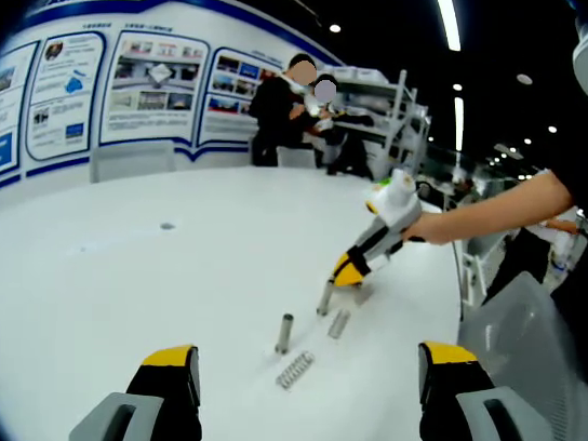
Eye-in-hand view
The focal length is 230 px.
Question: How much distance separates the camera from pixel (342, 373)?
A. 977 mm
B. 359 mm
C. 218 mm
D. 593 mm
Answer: C

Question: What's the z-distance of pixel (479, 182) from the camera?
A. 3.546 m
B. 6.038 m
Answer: A

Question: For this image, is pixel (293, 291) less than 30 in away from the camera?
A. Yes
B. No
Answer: A

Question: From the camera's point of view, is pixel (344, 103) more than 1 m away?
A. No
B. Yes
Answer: B

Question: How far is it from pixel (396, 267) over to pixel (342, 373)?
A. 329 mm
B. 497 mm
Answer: A

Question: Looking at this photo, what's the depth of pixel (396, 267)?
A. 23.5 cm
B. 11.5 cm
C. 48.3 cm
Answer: C

